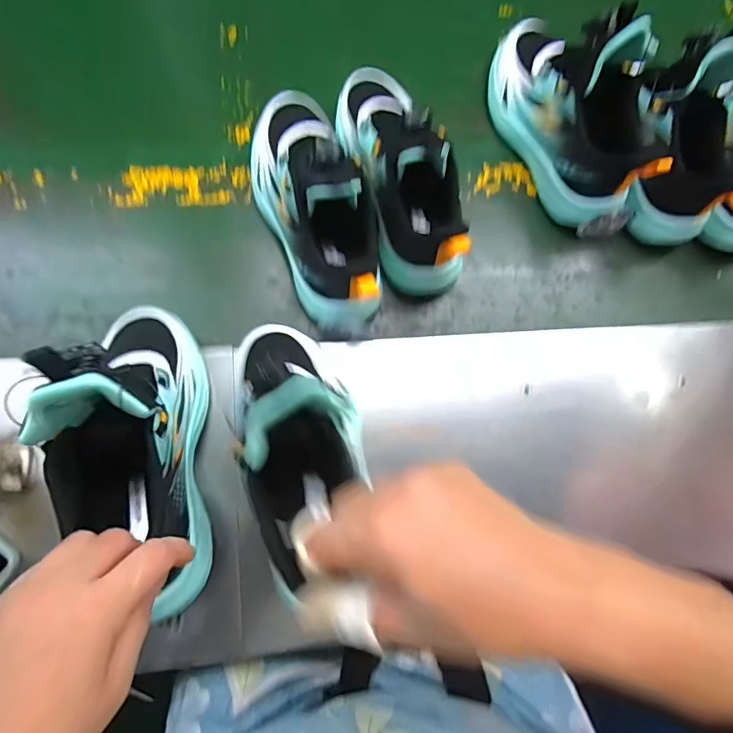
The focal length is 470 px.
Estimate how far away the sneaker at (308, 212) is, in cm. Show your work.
Opposite edges: (270, 99), (368, 320)
Actual size across the view ≈ 20.4 cm
Apparent size = √((368 - 270)² + (320 - 99)²) = 242 px
Distance from the camera = focal length · actual size / apparent size = 470 · 20.4 / 242 = 39.6 cm
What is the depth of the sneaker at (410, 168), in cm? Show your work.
Opposite edges: (368, 66), (444, 293)
Actual size across the view ≈ 21.3 cm
Apparent size = √((444 - 368)² + (293 - 66)²) = 239 px
Distance from the camera = focal length · actual size / apparent size = 470 · 21.3 / 239 = 41.9 cm
